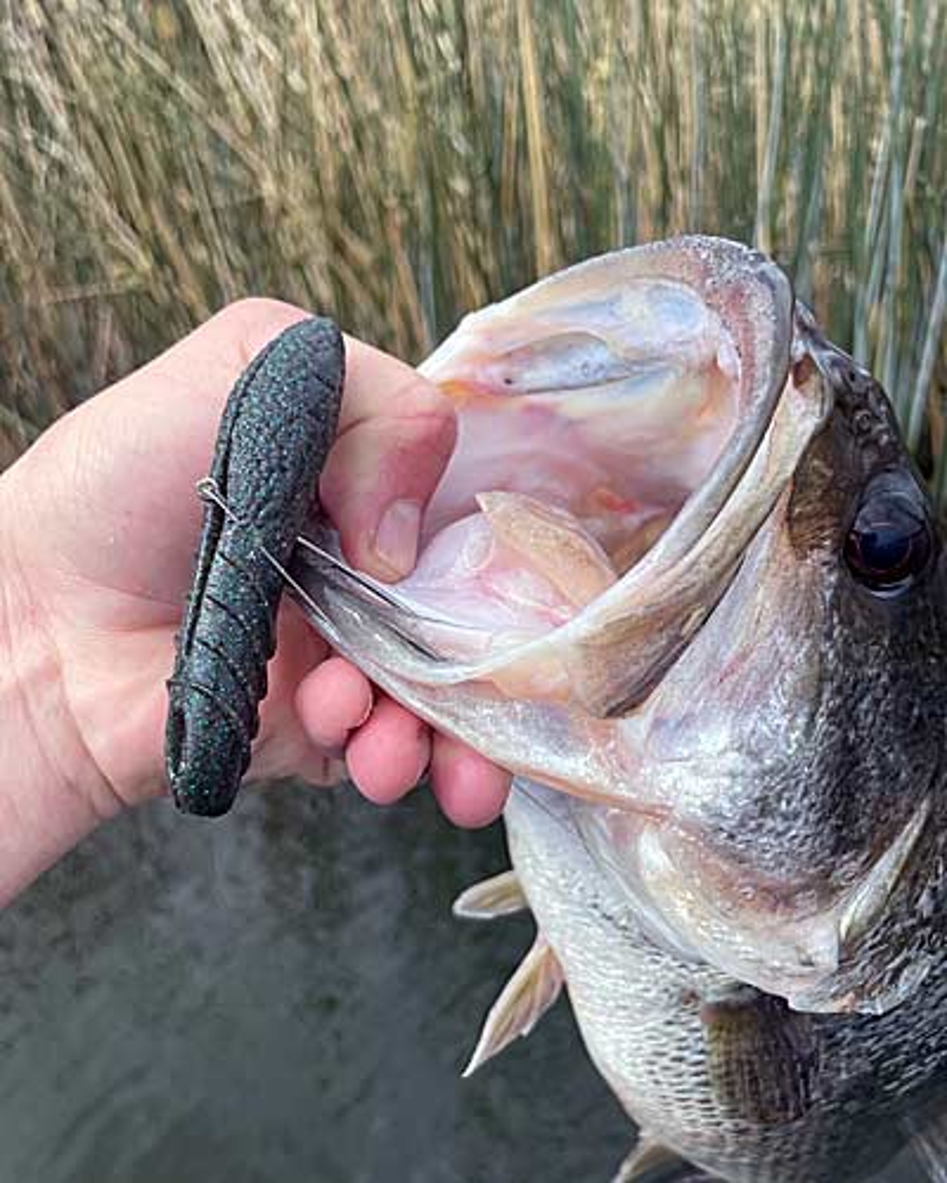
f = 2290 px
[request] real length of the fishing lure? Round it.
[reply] 10 centimetres.
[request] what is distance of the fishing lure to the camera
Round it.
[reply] 46 centimetres.
